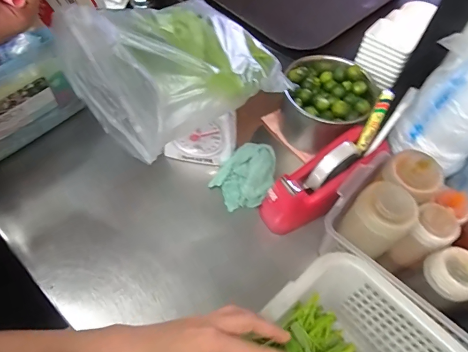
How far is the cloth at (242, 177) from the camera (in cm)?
60.5
